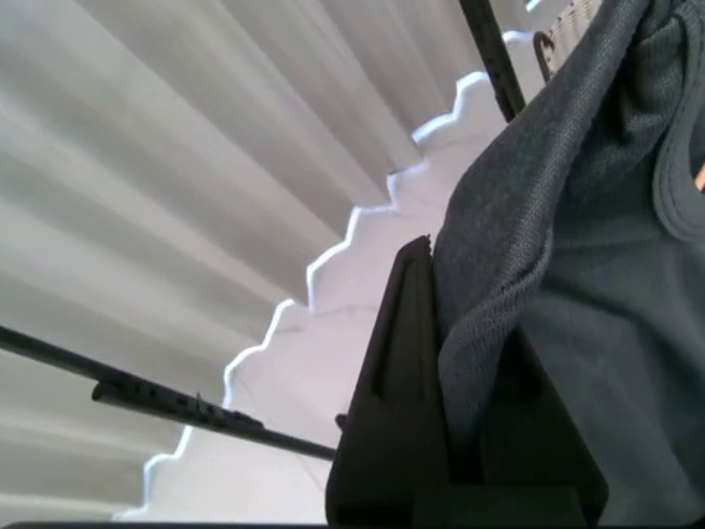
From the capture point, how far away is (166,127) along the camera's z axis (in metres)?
1.093

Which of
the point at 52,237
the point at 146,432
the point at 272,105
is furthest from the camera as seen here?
the point at 146,432

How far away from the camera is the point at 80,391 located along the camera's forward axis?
122.3cm

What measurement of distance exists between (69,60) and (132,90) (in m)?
0.116

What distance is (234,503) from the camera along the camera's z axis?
1296mm

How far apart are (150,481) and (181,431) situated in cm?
17.5

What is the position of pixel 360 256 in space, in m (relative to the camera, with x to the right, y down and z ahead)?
(0.029, -0.024, 1.485)

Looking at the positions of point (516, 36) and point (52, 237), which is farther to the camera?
point (516, 36)

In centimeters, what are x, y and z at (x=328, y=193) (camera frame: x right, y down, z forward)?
(-6.9, -21.4, 145.6)

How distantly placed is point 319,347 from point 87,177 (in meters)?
0.717

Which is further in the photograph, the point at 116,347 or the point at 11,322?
the point at 116,347

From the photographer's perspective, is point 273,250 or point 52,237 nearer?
point 52,237

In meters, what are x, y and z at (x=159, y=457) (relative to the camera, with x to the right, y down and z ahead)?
(-0.574, 0.580, 1.477)

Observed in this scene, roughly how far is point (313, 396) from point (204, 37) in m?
0.918

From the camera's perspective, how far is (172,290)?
4.156ft

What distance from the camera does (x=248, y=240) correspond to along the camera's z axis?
1.340 metres

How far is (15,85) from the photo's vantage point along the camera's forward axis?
90.5 cm

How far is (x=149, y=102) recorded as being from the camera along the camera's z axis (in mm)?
1048

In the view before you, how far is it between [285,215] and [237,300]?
11.07 inches

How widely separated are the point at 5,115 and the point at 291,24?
0.612 metres

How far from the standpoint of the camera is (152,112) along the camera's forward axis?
3.480 feet

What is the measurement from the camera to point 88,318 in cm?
117.3

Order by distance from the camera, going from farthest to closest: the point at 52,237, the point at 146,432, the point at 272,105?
the point at 146,432 → the point at 272,105 → the point at 52,237
